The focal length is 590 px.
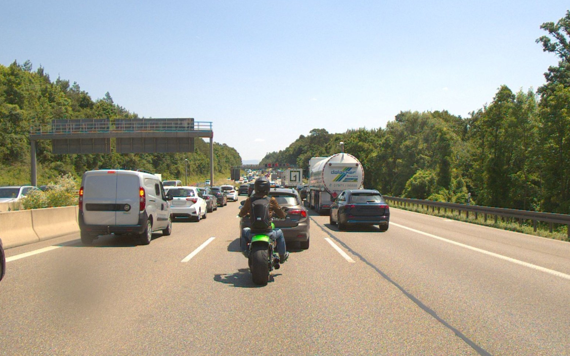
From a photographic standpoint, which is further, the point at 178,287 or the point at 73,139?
the point at 73,139

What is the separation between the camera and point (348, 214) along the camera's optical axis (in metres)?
21.3

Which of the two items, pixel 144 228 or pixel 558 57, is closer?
pixel 144 228

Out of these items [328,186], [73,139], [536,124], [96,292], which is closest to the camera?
[96,292]

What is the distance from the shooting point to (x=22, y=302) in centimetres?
778

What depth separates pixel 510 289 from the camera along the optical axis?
9130 mm

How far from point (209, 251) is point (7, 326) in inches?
308

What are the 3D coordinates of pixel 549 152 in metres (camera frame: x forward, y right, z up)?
(42.35, 18.99, 1.73)

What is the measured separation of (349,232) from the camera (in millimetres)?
20631

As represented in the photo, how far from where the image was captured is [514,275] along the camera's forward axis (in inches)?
422

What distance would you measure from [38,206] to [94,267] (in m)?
8.75

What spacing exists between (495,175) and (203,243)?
4226cm

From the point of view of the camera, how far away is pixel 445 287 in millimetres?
9252

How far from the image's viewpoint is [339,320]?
22.3ft

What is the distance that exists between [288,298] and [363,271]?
3139mm

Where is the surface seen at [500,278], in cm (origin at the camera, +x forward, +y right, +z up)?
(1019, 372, -166)

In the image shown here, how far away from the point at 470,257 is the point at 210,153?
59.9 meters

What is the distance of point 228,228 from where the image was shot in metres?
21.9

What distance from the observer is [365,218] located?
2111 centimetres

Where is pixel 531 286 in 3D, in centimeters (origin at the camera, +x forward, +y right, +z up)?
(934, 391, -164)

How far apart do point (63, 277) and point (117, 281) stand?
0.95 metres

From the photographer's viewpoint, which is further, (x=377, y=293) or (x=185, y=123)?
(x=185, y=123)

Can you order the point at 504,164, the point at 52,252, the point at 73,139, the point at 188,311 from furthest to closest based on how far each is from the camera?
1. the point at 73,139
2. the point at 504,164
3. the point at 52,252
4. the point at 188,311
